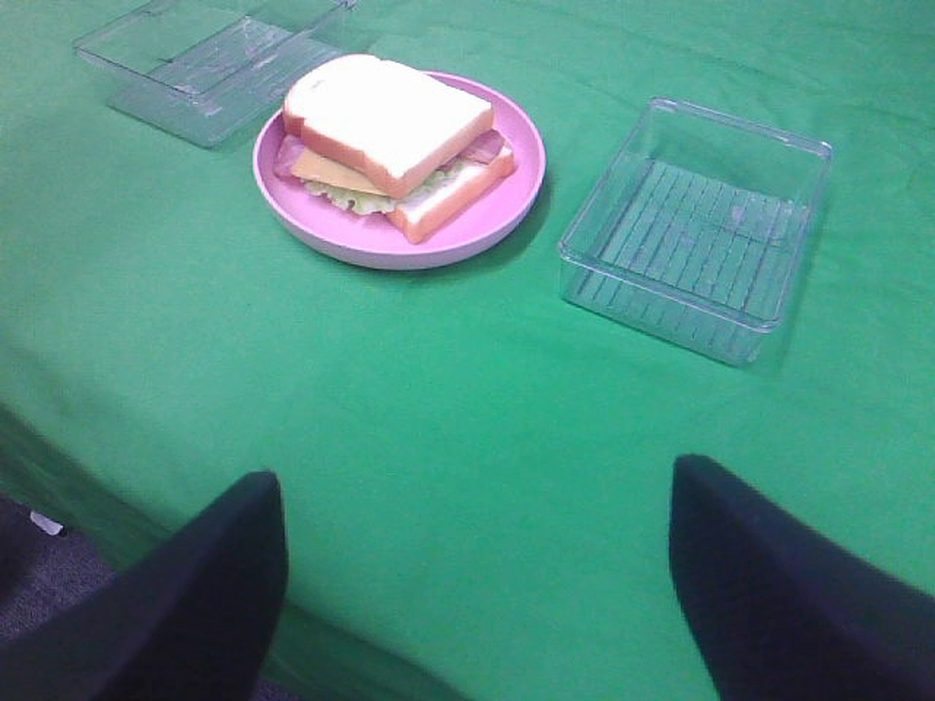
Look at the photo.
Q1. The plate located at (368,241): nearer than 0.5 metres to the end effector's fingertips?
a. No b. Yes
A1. b

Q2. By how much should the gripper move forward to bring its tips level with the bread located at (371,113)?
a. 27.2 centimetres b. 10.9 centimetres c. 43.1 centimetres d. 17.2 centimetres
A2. c

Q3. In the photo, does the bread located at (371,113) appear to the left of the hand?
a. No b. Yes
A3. b

